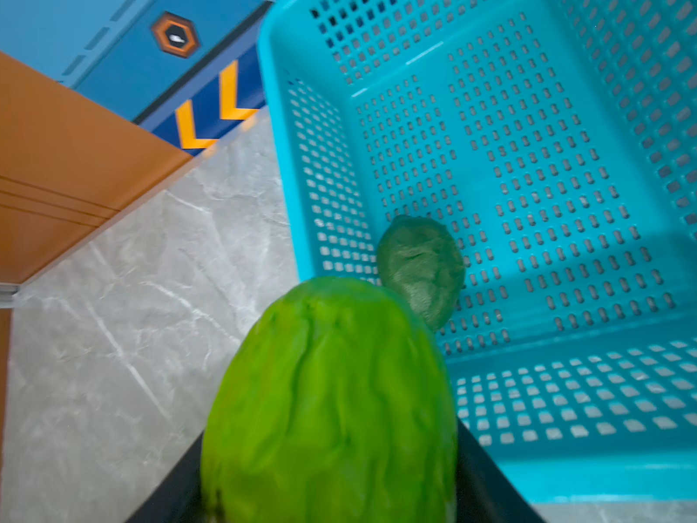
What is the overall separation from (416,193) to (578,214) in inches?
4.88

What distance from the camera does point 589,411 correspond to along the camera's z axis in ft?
0.510

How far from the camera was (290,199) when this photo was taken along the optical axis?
21.1 centimetres

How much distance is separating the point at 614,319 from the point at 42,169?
0.673 m

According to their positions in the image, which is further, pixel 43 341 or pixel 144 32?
pixel 43 341

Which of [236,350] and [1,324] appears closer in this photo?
[236,350]

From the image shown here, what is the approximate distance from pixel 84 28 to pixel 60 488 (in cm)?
61.0

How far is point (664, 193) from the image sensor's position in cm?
20.2

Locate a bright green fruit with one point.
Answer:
(331,408)

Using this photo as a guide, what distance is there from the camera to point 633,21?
0.619ft

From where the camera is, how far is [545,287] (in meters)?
0.231

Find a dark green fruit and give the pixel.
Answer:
(421, 267)

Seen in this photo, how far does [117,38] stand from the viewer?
11.23 inches

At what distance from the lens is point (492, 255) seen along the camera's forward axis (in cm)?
24.8

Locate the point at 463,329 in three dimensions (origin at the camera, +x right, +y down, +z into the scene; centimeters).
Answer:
(9.5, 5.2, 24.9)

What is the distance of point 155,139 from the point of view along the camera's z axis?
410mm

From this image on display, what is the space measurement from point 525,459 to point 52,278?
788mm

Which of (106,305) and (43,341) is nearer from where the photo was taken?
(106,305)

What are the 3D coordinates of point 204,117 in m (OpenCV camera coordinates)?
(-0.204, -0.191, 0.399)
